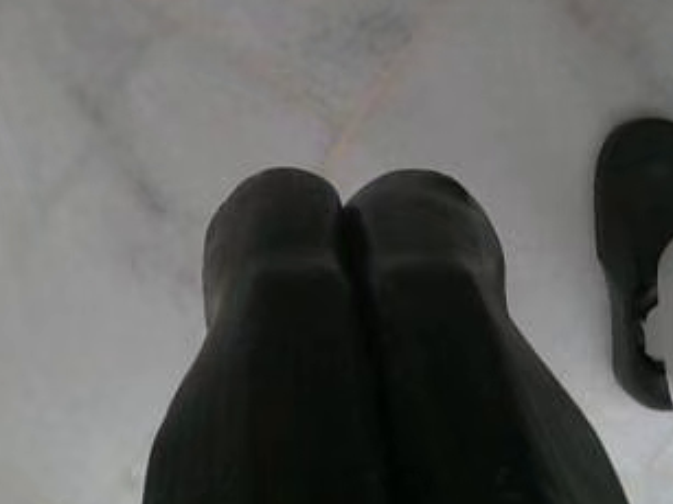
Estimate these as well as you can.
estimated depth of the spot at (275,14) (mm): 618
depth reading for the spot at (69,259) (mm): 665
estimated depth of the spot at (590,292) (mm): 632
